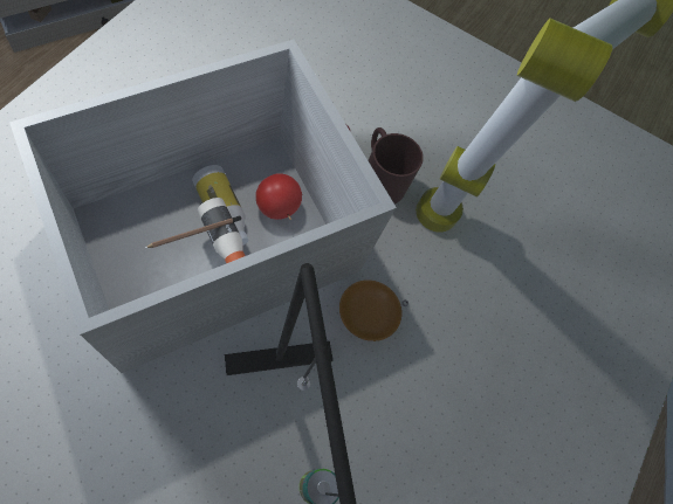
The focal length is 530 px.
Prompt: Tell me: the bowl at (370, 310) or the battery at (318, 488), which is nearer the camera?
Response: the battery

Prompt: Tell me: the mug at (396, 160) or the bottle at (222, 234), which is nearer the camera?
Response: the bottle

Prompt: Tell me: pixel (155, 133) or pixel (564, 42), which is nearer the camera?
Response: pixel (564, 42)

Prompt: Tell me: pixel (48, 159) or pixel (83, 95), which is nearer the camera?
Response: pixel (48, 159)

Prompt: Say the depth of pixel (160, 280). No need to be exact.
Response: approximately 0.81 m

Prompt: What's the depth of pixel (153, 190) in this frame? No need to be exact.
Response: approximately 0.86 m

